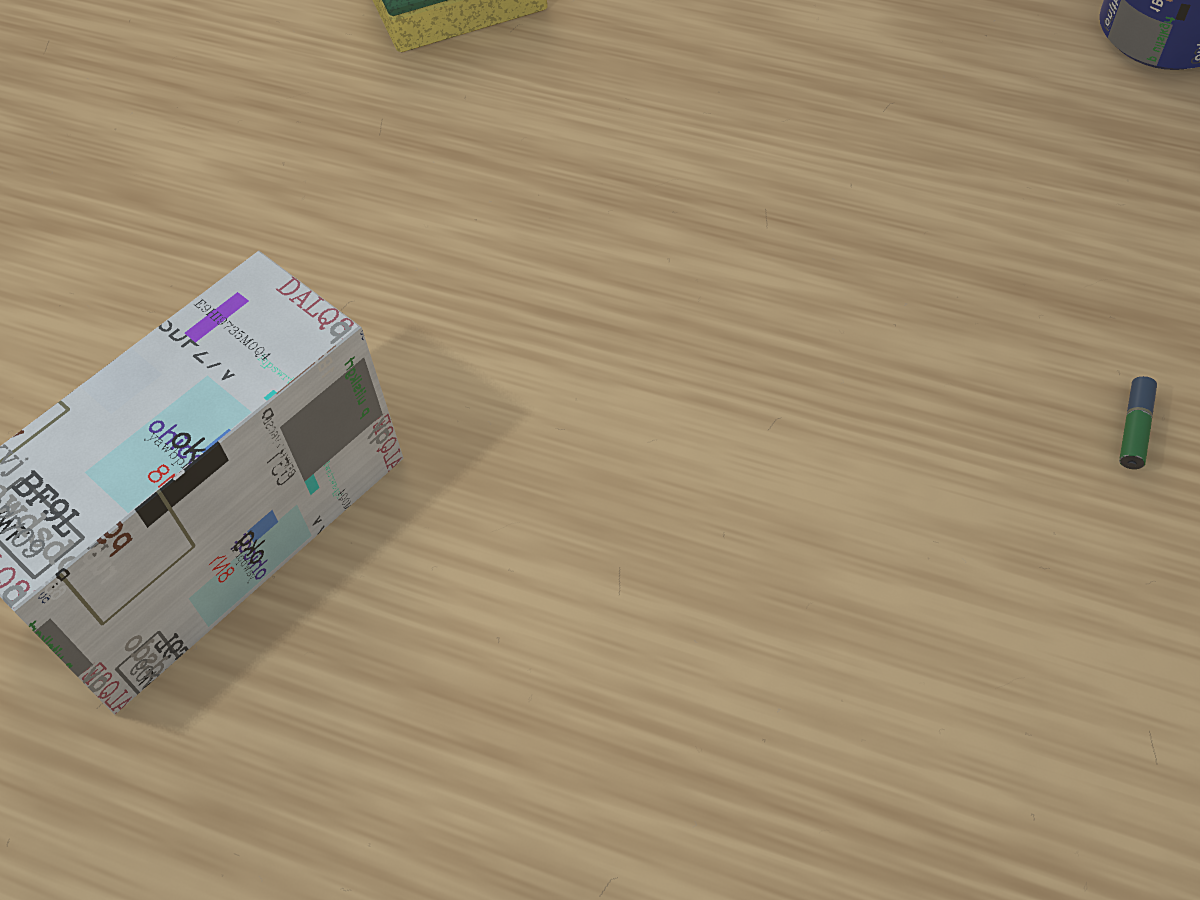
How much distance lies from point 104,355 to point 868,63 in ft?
1.397

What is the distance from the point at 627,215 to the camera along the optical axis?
0.643m

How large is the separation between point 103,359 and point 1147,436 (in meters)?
0.476

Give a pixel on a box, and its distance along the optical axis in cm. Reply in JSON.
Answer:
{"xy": [188, 475], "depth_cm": 46.0}

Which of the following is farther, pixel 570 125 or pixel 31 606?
pixel 570 125

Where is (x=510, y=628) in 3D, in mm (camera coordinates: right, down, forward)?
(-36, 73, 521)

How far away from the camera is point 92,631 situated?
467 millimetres

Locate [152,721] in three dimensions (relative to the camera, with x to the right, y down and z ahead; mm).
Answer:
(-177, 107, 506)

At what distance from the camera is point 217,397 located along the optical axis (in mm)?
474

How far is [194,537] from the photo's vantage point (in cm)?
48.3

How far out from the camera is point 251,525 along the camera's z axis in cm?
50.7

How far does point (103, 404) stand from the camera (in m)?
0.474

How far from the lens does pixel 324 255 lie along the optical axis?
0.637 metres

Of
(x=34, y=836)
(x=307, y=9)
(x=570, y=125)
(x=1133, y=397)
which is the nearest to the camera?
(x=34, y=836)

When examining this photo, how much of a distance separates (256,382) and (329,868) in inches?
7.16

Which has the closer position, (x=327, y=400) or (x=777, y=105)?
(x=327, y=400)

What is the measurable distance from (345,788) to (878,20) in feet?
1.649

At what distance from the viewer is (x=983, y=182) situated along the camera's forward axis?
0.645 metres
